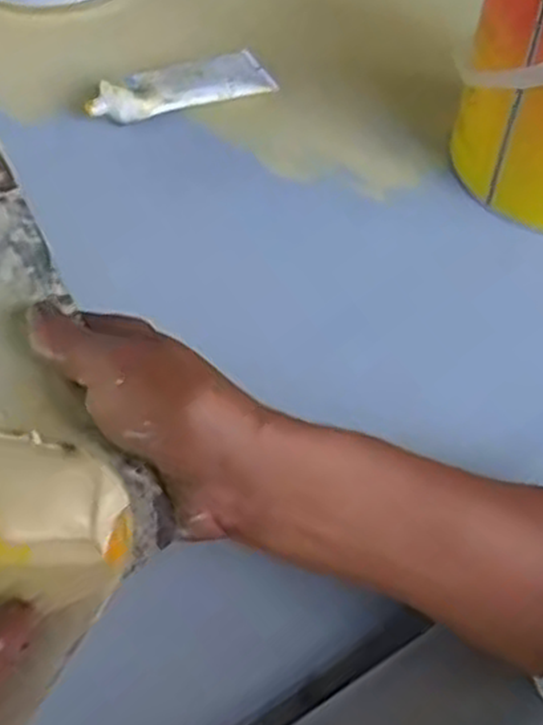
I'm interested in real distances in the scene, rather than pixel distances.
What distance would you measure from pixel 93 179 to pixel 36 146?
4.8 centimetres

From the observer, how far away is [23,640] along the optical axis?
0.306m

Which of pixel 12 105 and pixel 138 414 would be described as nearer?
pixel 138 414

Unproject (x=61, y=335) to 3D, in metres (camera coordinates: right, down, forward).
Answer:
(-0.086, -0.012, 0.357)

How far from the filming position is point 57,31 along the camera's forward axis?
2.257ft

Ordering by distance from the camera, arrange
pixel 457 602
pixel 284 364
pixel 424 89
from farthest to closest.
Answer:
pixel 424 89 → pixel 284 364 → pixel 457 602

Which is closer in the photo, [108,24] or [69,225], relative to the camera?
[69,225]

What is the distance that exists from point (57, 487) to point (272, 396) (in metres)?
0.282

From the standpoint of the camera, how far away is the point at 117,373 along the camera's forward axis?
331mm

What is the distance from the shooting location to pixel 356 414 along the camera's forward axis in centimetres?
58.8

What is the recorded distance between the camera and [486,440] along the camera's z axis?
0.546 metres

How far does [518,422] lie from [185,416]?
0.280 metres

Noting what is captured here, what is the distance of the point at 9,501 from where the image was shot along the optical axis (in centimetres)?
32.7

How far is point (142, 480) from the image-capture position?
0.350 metres

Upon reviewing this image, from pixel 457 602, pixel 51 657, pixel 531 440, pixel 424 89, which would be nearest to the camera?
pixel 51 657

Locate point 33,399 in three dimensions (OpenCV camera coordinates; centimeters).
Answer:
(-9.9, 1.4, 36.6)

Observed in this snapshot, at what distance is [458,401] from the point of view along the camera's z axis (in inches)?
21.72

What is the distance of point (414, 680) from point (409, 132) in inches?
15.92

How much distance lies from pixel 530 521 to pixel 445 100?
39.2cm

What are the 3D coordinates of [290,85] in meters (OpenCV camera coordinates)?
(0.014, -0.220, 0.653)

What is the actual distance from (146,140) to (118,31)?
0.466 ft

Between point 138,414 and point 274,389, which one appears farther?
point 274,389

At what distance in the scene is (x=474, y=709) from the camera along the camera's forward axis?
16.27 inches
